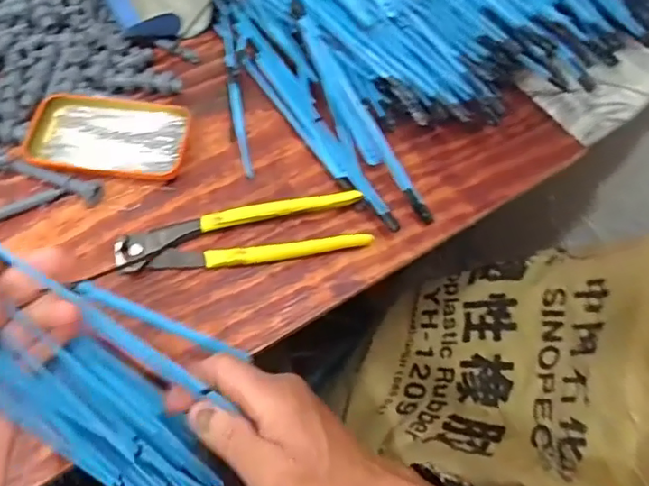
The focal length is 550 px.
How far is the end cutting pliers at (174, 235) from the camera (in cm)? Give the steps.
Edges: (114, 263), (357, 191)
Actual size parallel to the image plane ~ 20.5 cm
Size in pixels = sqrt((357 - 114)**2 + (263 - 191)**2) = 253 px
Distance = focal length * actual size / size in pixels = 550 * 20.5 / 253 = 44.6 cm
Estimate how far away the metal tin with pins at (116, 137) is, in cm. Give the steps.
Edges: (28, 126), (187, 146)
Actual size parallel to the image plane ~ 14.8 cm
Size in pixels = sqrt((187 - 28)**2 + (146 - 126)**2) = 160 px
Distance = focal length * actual size / size in pixels = 550 * 14.8 / 160 = 50.9 cm
